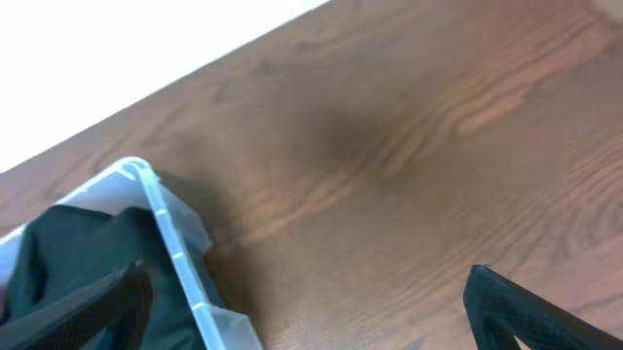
- How much lateral travel brings the tool tip in line with the dark cloth at [81, 243]? Report lengths in cm.
- 22.0cm left
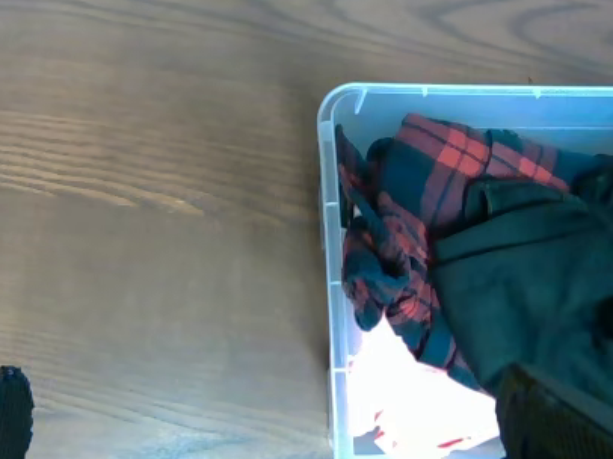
- How much lateral travel brings the tool tip in line with the plaid garment at [403, 186]? Report lengths in cm.
- 10.1cm right
